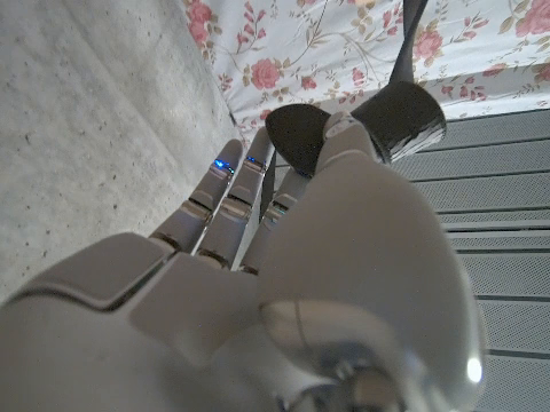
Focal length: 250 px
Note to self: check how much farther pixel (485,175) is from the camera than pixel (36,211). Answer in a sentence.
Depth difference is 1.11 m.
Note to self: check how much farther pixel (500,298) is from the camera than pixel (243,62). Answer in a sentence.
Depth difference is 0.46 m.
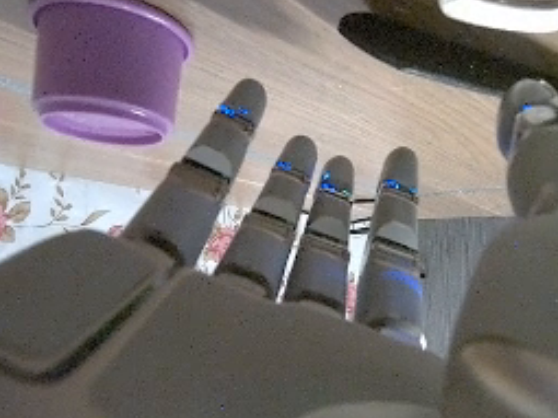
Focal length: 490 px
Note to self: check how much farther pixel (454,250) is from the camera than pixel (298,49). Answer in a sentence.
Depth difference is 1.78 m.
